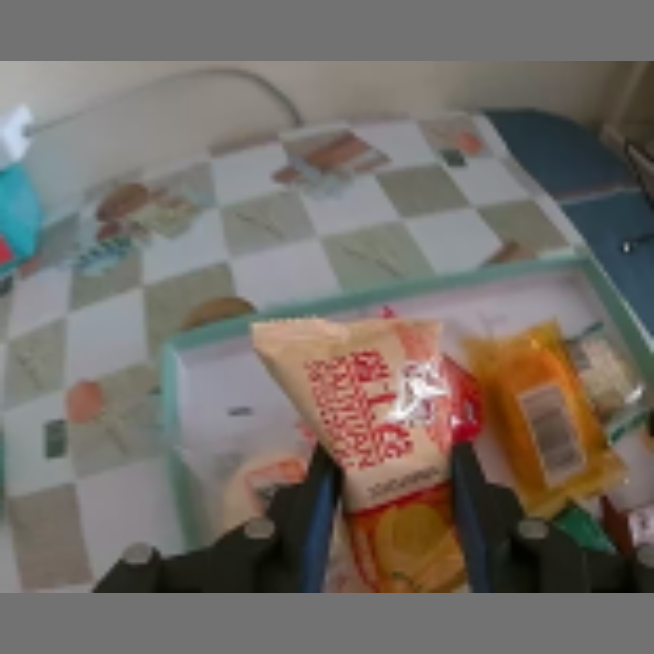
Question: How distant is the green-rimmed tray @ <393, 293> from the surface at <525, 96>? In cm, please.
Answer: The vector from the surface at <525, 96> to the green-rimmed tray @ <393, 293> has a length of 38.5 cm.

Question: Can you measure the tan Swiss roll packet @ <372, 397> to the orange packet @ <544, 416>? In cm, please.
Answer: As the crow flies, the tan Swiss roll packet @ <372, 397> to the orange packet @ <544, 416> is 11.6 cm.

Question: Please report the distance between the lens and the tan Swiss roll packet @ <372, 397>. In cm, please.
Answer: The tan Swiss roll packet @ <372, 397> is at a depth of 11.1 cm.

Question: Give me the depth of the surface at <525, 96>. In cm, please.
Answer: The estimated depth of the surface at <525, 96> from the camera is 41.0 cm.

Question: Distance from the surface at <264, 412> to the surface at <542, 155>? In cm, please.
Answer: A string stretched from the surface at <542, 155> to the surface at <264, 412> would measure 39.0 cm.

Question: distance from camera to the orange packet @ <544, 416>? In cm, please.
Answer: Relative to the camera, the orange packet @ <544, 416> sits at a depth of 17.5 cm.

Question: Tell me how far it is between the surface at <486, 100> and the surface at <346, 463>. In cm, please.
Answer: A straight line from the surface at <486, 100> to the surface at <346, 463> would be 47.2 cm long.

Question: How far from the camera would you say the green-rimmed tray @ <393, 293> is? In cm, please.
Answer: The green-rimmed tray @ <393, 293> is at a depth of 23.6 cm.

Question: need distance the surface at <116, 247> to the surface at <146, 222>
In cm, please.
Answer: The 3D distance between the surface at <116, 247> and the surface at <146, 222> comes to 3.3 cm.

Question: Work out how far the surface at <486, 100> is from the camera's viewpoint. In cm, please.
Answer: From where the picture was taken, the surface at <486, 100> is about 40.8 cm away.

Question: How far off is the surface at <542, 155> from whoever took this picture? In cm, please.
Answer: In camera coordinates, the surface at <542, 155> has a depth of 36.8 cm.

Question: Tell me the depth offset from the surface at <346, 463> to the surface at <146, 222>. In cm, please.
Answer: The additional distance from the camera to the surface at <146, 222>, beyond the surface at <346, 463>, is 20.7 cm.

